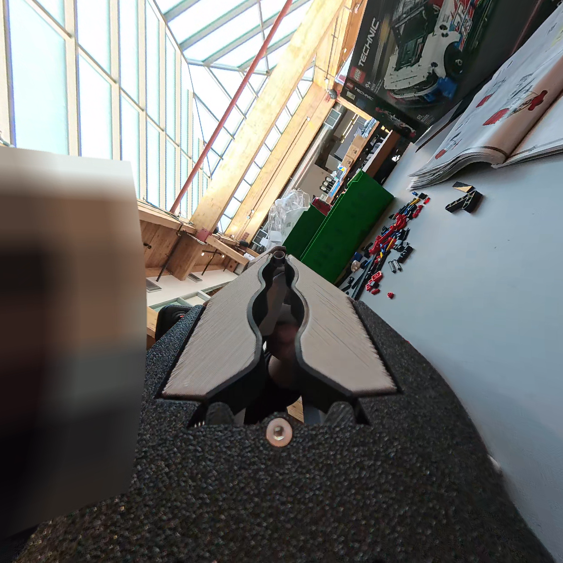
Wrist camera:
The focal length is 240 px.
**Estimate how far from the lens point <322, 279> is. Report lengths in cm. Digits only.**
11.1

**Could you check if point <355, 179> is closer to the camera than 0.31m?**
No

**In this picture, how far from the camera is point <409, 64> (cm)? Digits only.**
49.9

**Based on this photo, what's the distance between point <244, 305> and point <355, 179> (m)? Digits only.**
0.660

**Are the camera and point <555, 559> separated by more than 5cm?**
Yes

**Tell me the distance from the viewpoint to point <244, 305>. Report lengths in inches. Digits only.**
3.7

